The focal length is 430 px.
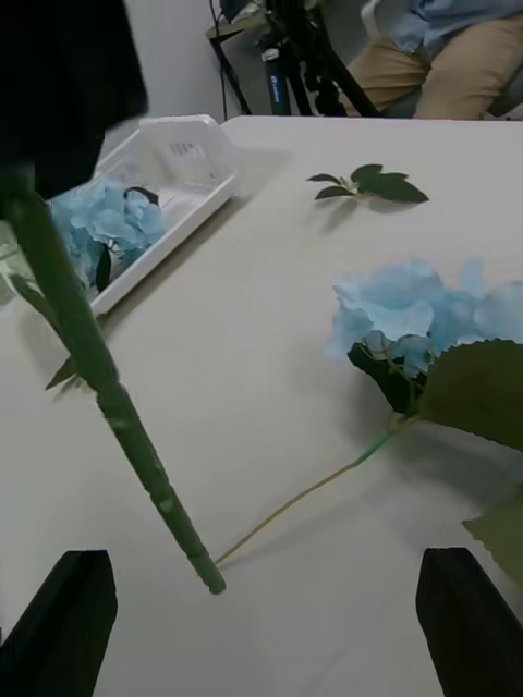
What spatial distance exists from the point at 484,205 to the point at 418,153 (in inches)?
5.89

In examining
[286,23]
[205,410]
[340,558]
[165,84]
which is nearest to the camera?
[340,558]

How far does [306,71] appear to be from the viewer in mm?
970

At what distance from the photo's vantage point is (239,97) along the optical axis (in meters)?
2.185

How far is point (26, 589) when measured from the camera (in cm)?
38.4

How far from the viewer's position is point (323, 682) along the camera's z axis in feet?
0.786

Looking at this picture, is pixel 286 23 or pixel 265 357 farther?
pixel 286 23

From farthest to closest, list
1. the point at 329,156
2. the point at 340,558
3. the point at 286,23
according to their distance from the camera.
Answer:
the point at 286,23
the point at 329,156
the point at 340,558

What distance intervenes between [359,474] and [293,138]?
0.607 metres

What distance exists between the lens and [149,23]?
1.881 meters

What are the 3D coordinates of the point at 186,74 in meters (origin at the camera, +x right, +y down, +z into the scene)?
(-0.334, -1.335, 2.054)

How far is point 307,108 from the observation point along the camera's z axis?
108.4 cm

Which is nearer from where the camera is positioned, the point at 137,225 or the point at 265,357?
the point at 265,357

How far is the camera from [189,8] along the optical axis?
6.312 ft

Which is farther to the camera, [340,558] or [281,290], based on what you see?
[281,290]

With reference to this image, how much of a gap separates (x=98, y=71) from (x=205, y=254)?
1.749ft

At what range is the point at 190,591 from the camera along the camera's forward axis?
1.017ft

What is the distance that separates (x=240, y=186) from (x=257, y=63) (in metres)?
1.773

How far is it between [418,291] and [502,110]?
1.193 metres

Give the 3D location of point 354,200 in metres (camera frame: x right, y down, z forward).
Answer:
(0.120, -0.181, 0.518)

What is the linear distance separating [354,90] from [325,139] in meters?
0.567

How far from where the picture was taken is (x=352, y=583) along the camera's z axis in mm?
263

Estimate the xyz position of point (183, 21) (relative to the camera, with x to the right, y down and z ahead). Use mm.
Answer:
(-331, -1507, 1939)
